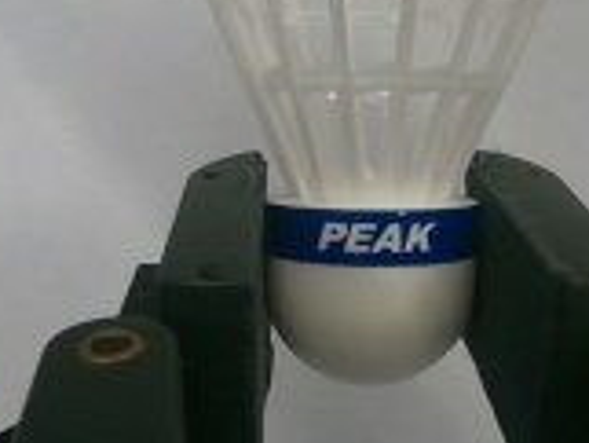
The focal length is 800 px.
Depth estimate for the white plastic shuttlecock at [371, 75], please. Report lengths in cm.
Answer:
8.0 centimeters
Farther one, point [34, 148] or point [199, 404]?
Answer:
point [34, 148]
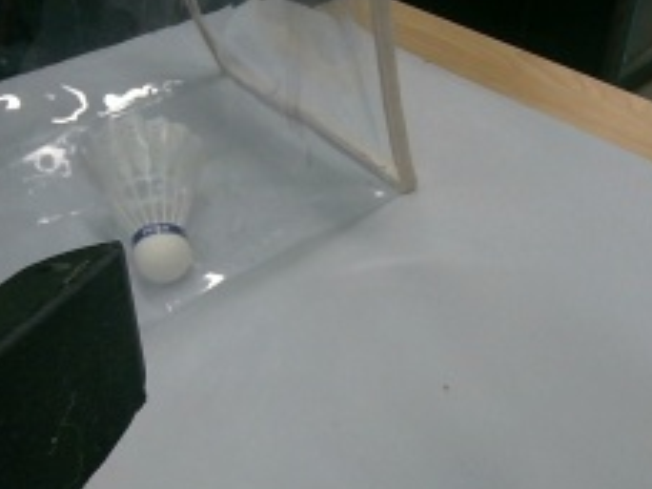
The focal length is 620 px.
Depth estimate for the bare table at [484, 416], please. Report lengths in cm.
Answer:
23.9 centimeters
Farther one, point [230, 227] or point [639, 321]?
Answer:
point [230, 227]
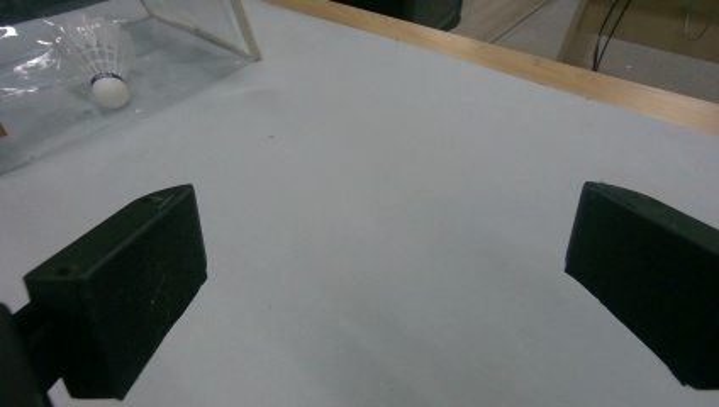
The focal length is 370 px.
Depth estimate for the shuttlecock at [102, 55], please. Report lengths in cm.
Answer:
31.7 centimeters
